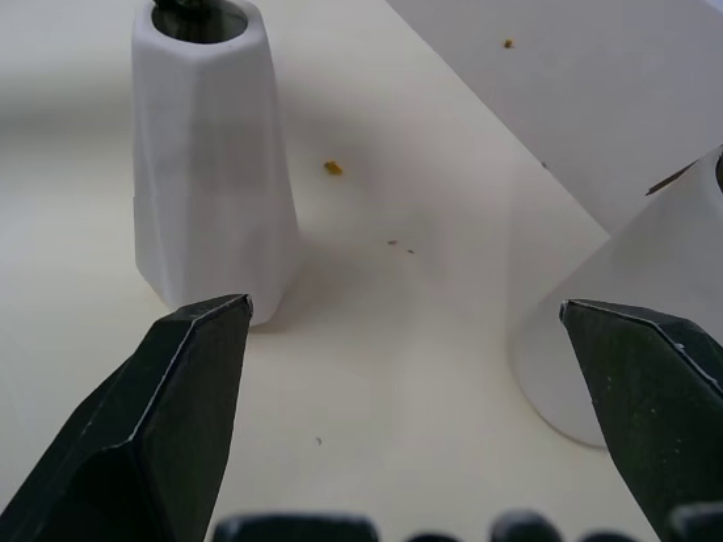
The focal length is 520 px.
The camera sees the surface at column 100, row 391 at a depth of 6.5 cm.
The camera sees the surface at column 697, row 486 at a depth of 6.8 cm.
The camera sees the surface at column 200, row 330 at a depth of 7.8 cm.
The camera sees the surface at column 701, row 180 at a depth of 17.8 cm.
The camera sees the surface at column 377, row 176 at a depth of 35.0 cm.
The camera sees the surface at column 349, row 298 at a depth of 28.9 cm.
